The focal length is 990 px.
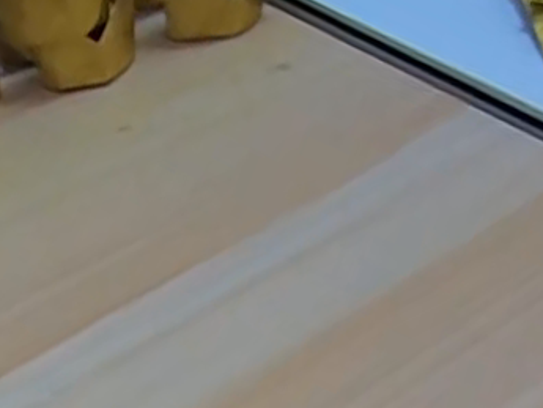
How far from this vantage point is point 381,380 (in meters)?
0.30

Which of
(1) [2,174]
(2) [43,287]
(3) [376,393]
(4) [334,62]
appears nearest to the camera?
(3) [376,393]

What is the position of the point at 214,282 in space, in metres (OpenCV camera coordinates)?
(-0.019, 0.026, 0.333)

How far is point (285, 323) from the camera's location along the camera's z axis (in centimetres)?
31.6

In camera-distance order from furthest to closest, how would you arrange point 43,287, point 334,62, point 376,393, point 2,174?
point 334,62 > point 2,174 > point 43,287 > point 376,393

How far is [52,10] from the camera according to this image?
0.41m

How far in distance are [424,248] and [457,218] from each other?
2.1 centimetres

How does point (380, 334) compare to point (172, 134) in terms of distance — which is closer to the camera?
point (380, 334)

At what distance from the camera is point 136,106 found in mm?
425

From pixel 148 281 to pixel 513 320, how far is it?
0.392 feet

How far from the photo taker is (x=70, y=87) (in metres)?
0.44

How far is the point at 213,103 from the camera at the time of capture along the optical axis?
0.42 metres

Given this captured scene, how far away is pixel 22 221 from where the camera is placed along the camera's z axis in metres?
0.37

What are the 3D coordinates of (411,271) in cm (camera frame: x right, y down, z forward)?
(4.7, 2.3, 33.7)

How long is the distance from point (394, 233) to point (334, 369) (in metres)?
0.07

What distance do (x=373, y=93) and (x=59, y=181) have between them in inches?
5.44

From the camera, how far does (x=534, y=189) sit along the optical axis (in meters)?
0.37

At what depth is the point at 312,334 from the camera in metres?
0.31

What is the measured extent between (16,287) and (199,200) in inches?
2.97

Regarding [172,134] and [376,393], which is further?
[172,134]

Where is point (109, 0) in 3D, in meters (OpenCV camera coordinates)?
(-0.072, -0.090, 0.436)

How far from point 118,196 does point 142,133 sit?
46mm

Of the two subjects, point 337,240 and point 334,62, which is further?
point 334,62
